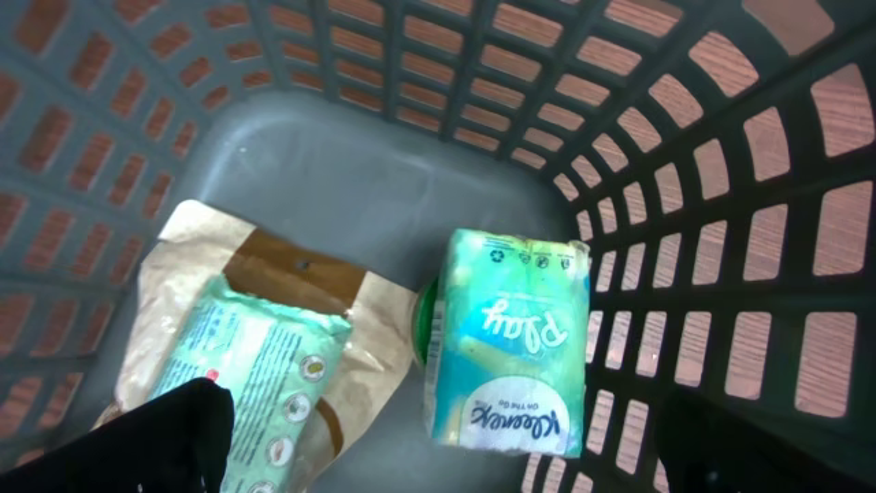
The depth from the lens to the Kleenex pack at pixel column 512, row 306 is 151 millimeters.
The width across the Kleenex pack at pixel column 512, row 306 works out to 53 millimeters.
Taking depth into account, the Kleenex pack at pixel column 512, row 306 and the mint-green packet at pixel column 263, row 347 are 128 millimeters apart.
